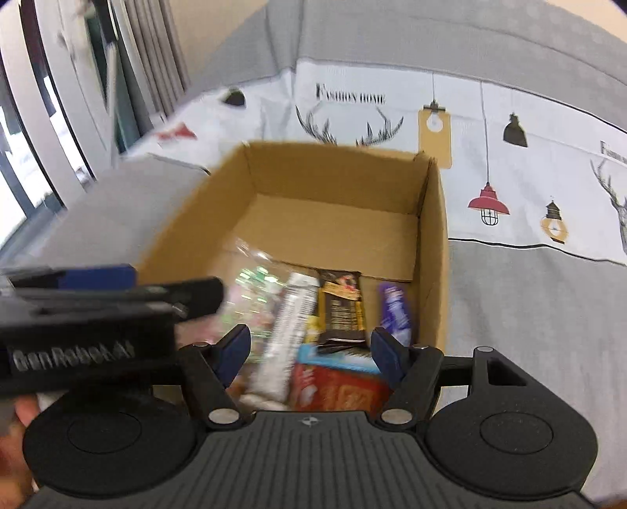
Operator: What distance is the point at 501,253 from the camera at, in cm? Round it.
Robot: ~38 centimetres
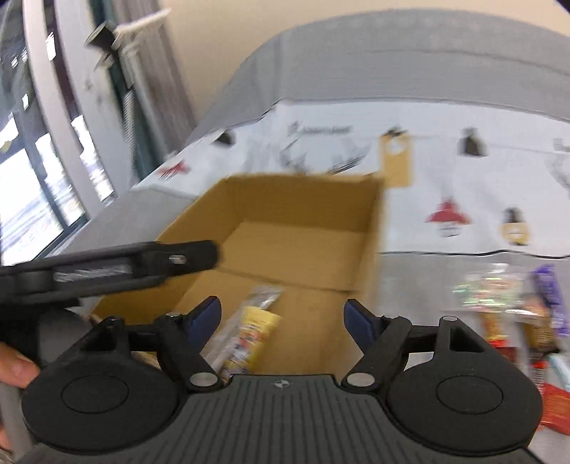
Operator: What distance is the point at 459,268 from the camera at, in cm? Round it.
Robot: ~35 centimetres
